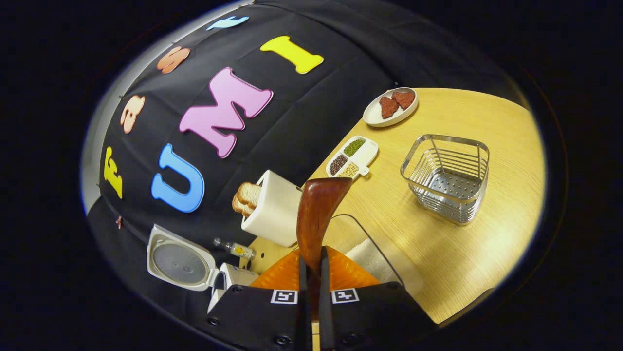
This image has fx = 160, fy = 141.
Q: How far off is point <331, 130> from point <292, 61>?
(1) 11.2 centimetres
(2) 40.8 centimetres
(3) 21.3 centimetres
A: 2
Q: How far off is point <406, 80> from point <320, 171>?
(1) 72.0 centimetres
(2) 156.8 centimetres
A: 1
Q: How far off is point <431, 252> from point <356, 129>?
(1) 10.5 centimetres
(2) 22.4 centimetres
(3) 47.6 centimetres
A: 3
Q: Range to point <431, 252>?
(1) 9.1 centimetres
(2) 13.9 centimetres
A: 2
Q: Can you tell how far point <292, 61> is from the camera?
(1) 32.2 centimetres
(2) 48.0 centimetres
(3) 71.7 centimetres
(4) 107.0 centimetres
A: 2
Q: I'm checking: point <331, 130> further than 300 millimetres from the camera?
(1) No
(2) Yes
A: 2
